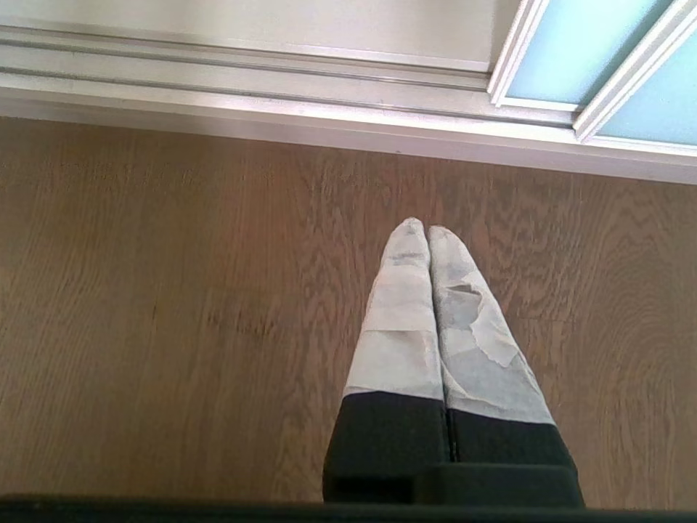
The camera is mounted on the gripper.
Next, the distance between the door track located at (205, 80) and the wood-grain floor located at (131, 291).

29 centimetres

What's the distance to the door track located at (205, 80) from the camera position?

62 centimetres

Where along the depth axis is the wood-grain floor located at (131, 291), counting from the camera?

64 centimetres

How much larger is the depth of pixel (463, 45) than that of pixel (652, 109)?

11 centimetres

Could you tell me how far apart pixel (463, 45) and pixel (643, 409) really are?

52 centimetres

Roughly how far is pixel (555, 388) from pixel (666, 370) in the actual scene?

15 centimetres

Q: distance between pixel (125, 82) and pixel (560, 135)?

56 centimetres

